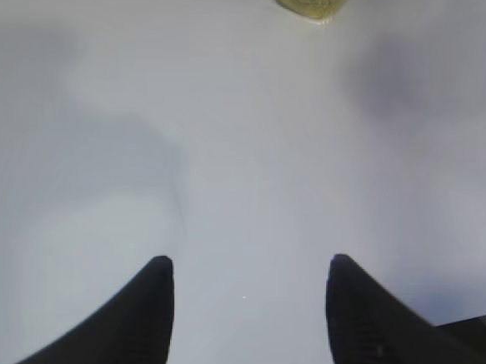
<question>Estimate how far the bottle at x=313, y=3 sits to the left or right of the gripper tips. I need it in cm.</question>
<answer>6cm right</answer>
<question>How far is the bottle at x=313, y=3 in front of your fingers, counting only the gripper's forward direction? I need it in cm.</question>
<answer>27cm</answer>
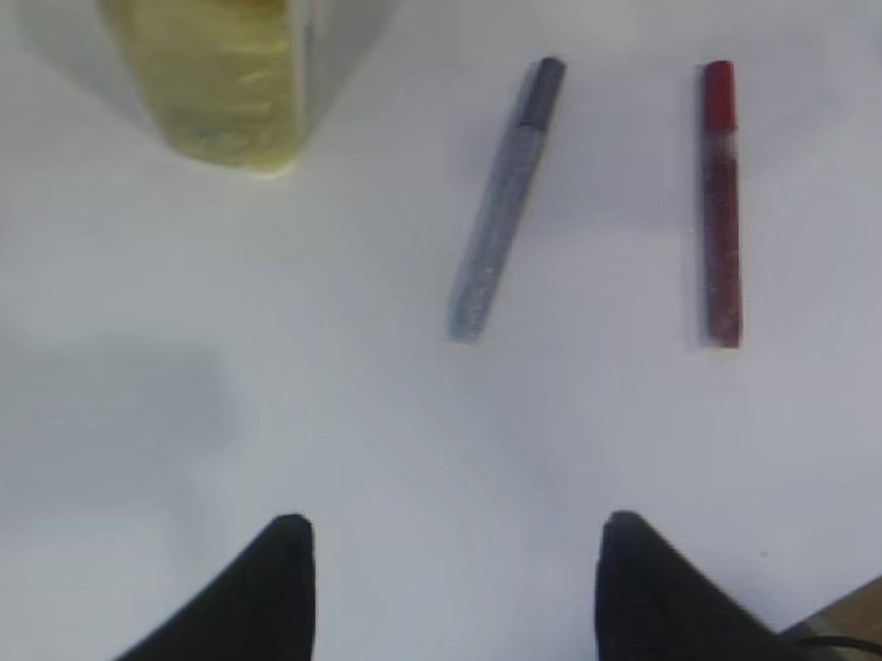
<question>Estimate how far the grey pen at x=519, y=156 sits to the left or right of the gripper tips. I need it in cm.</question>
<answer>3cm right</answer>
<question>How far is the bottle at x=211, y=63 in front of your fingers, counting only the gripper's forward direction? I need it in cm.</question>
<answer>16cm</answer>
